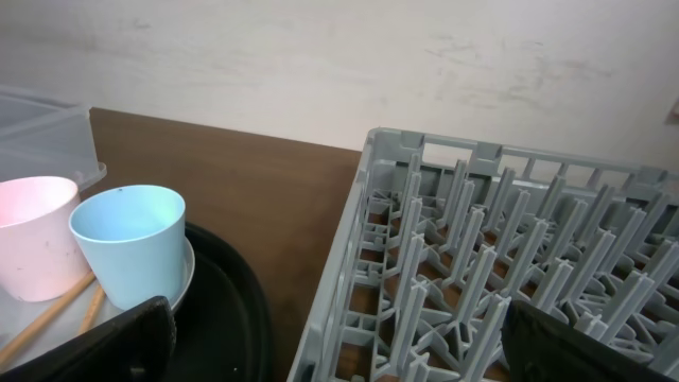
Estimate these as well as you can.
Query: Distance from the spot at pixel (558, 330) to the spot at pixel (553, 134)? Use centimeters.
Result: Approx. 57 cm.
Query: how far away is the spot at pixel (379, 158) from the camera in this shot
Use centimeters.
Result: Approx. 46 cm.
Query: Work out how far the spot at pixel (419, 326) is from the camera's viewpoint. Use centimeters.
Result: Approx. 28 cm.
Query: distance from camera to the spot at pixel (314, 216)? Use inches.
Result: Approx. 17 in.
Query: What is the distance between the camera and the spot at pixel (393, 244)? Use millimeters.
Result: Approx. 379 mm.
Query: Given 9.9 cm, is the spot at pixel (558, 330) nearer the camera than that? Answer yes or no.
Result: Yes.
